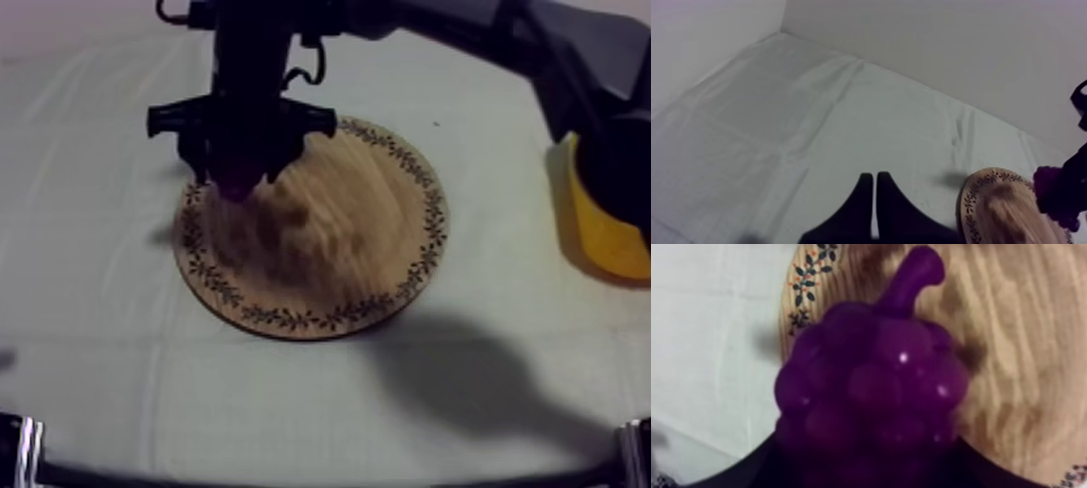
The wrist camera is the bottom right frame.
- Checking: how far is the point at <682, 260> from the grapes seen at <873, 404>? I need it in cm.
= 26.0
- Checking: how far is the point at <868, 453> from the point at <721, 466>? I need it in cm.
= 28.7
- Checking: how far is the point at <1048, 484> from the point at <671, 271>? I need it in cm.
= 40.8
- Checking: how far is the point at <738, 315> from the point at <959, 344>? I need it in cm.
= 18.2
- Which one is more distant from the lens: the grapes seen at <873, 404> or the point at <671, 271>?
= point at <671, 271>
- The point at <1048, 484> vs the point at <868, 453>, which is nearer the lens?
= point at <868, 453>
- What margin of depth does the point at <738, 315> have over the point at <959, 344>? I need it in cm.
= 3.4
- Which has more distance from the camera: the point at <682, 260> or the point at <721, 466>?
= point at <721, 466>
